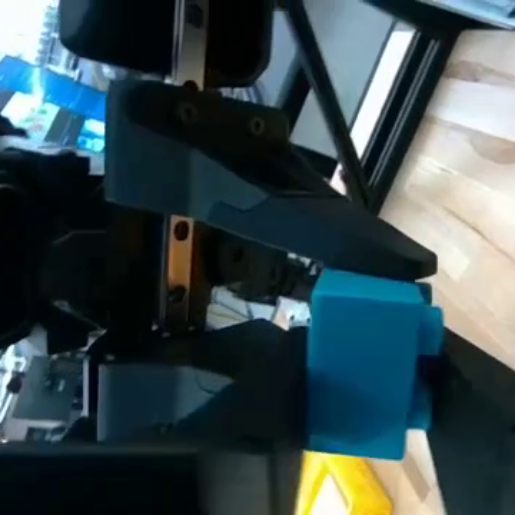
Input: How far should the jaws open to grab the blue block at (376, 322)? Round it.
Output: 2 cm
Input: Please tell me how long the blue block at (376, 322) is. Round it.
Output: 3 cm
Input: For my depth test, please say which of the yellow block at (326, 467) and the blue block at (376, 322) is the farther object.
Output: the yellow block
